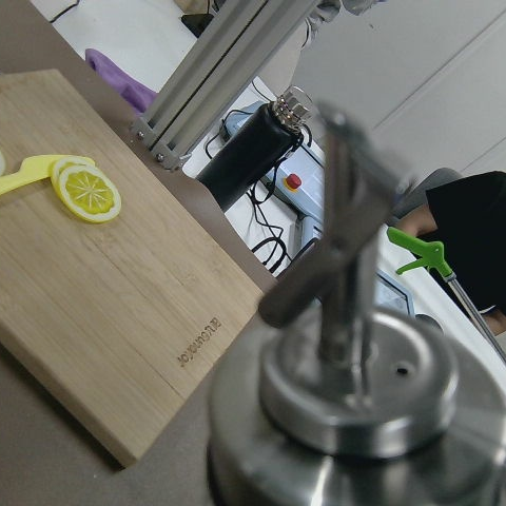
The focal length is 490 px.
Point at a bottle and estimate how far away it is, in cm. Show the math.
Pixel: (272, 131)
Edges: (242, 127), (275, 165)
Size in pixels = √((275 - 242)² + (165 - 127)²) = 50 px
Physical size ≈ 7.0 cm
Distance from the camera = focal length · physical size / size in pixels = 490 · 7.0 / 50 = 68.6 cm
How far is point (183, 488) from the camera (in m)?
0.36
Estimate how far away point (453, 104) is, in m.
2.20
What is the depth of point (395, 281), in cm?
100.2
